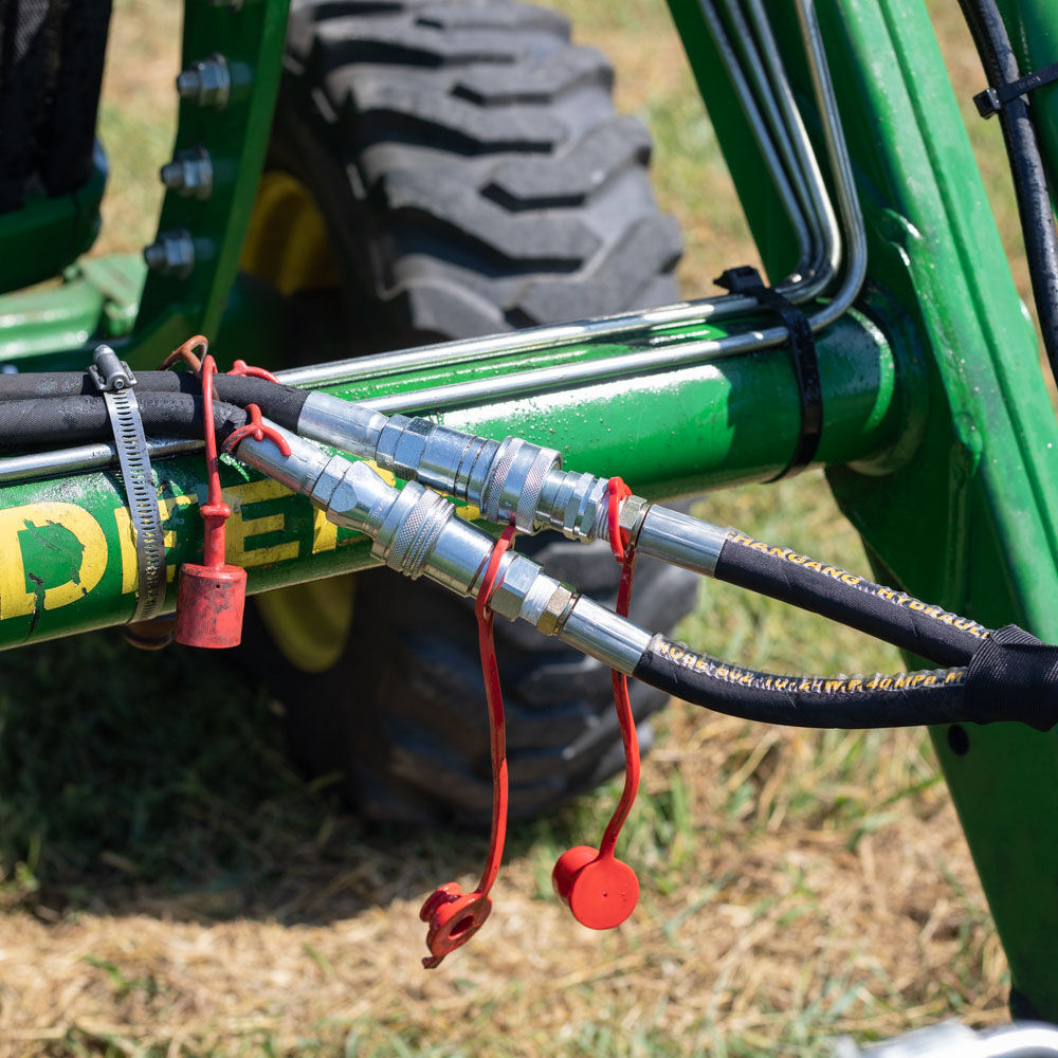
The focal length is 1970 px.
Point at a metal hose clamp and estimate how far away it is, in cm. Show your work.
Location: (134, 478)
Edge pixels: (109, 347), (156, 614)
Apparent size = √((156 - 109)² + (614 - 347)²) = 271 px
Real size ≈ 12.4 cm
Distance = focal length · real size / apparent size = 1970 · 12.4 / 271 = 90.1 cm
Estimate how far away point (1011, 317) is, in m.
1.054
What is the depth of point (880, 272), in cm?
107.2
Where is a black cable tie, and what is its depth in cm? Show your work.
Location: (801, 360)
Edge pixels: (752, 267), (814, 457)
Apparent size = √((814 - 752)² + (457 - 267)²) = 200 px
Real size ≈ 10.6 cm
Distance = focal length · real size / apparent size = 1970 · 10.6 / 200 = 104.4 cm
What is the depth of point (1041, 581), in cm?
100.8
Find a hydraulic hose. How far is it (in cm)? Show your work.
Location: (804, 692)
Edge pixels: (633, 673), (963, 708)
Apparent size = √((963 - 633)² + (708 - 673)²) = 332 px
Real size ≈ 14.8 cm
Distance = focal length · real size / apparent size = 1970 · 14.8 / 332 = 87.8 cm
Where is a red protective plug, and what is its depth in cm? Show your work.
Location: (586, 864)
Edge pixels: (596, 928), (631, 490)
Apparent size = √((631 - 596)² + (928 - 490)²) = 439 px
Real size ≈ 21.4 cm
Distance = focal length · real size / apparent size = 1970 · 21.4 / 439 = 96.0 cm
